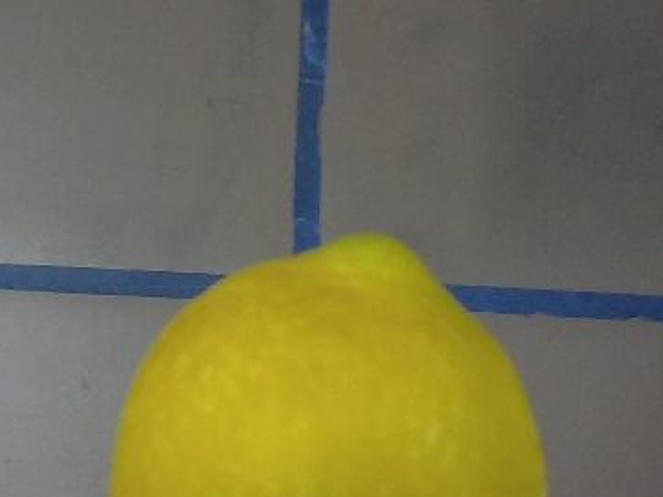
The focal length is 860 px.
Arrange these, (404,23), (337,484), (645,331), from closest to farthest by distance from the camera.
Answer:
(337,484), (404,23), (645,331)

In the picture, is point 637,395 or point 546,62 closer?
point 546,62

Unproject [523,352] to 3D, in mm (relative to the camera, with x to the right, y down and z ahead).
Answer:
(71, 38, 330)

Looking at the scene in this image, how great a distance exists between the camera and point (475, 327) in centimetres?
13.8

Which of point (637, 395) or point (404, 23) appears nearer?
point (404, 23)

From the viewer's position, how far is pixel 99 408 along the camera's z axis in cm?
32.6

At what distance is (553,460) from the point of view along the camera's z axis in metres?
0.34

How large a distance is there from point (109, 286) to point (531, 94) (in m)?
0.17

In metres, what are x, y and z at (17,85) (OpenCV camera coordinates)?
(-0.114, -0.060, 0.304)

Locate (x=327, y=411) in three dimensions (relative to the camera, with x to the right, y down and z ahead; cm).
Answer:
(-0.1, 2.0, 10.9)

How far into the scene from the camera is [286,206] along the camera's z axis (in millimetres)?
317

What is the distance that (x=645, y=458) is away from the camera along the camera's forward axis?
1.114 feet

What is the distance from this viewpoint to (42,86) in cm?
30.5

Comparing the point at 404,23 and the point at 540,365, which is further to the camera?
the point at 540,365

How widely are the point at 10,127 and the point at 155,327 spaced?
92mm

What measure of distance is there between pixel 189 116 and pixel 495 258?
0.405 ft

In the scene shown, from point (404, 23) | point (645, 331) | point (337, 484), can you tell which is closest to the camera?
point (337, 484)

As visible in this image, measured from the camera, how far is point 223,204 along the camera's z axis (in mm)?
315

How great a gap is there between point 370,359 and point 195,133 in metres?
0.21

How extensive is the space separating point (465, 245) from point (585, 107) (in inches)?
2.54

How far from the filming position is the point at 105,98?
306mm

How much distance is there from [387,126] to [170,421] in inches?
8.44

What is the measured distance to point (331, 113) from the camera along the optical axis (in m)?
0.31
